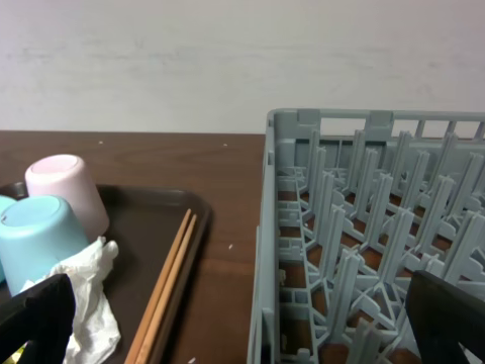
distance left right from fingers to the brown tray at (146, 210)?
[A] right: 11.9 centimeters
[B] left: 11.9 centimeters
[B] left: 11.9 centimeters

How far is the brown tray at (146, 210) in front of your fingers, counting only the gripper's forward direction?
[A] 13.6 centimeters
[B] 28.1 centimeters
[B] 28.1 centimeters

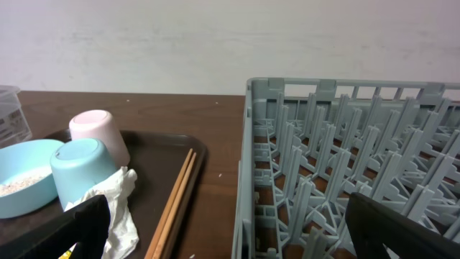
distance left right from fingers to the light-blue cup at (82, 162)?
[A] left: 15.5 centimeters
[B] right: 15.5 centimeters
[A] left: 15.5 centimeters

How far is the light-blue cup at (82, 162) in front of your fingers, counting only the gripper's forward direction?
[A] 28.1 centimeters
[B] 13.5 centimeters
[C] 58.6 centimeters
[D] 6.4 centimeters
[B] 13.5 centimeters

